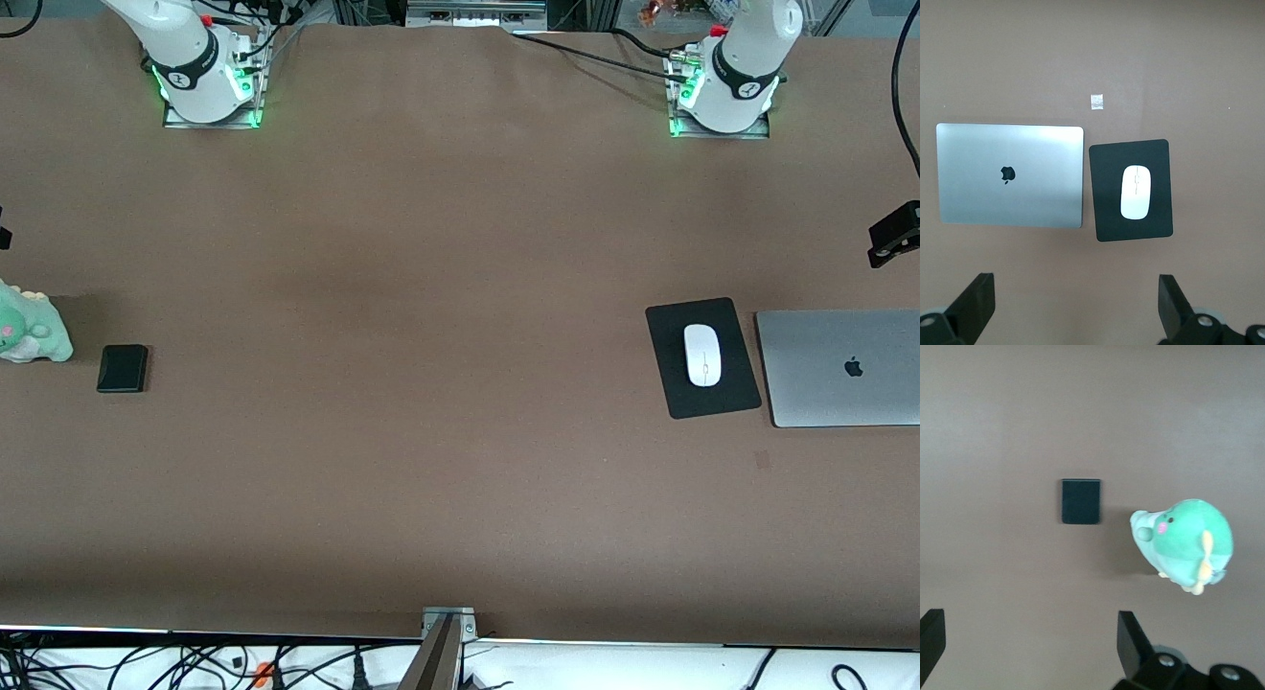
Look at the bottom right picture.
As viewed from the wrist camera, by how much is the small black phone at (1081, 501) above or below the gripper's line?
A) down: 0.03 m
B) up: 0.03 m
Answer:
B)
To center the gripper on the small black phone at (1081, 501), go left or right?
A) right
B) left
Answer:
A)
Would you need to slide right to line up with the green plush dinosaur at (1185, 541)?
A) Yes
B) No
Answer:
A)
